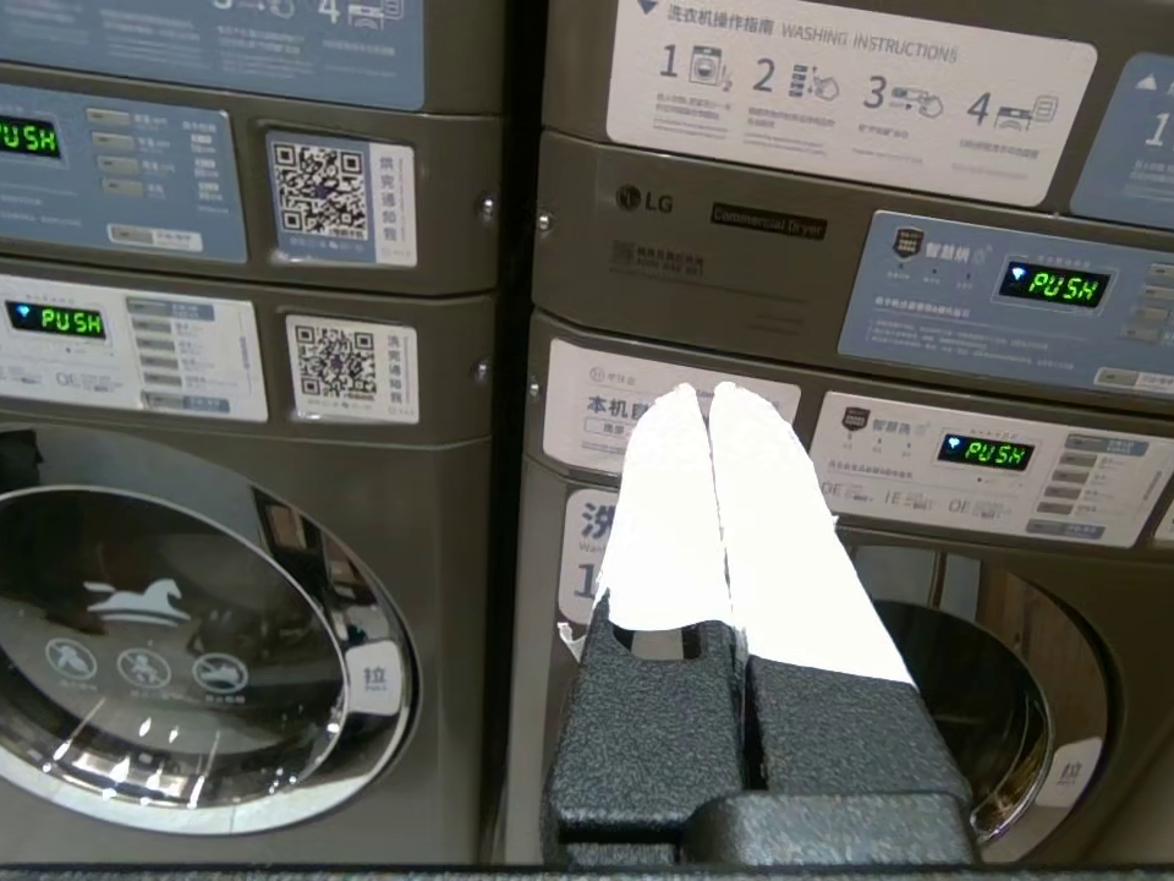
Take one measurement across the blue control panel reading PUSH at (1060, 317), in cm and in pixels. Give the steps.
Real size ≈ 10.7 cm
Edges: (1051, 386), (1072, 238)
Apparent size = sqrt((1072 - 1051)^2 + (386 - 238)^2) = 149 px
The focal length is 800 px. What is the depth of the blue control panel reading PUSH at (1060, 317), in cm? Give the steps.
Depth = focal length * real size / apparent size = 800 * 10.7 / 149 = 57.4 cm
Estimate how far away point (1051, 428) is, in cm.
59.4
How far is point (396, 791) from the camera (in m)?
0.903
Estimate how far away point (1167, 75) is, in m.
0.468
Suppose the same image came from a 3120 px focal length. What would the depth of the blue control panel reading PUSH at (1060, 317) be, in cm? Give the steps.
Depth = focal length * real size / apparent size = 3120 * 10.7 / 149 = 224.1 cm
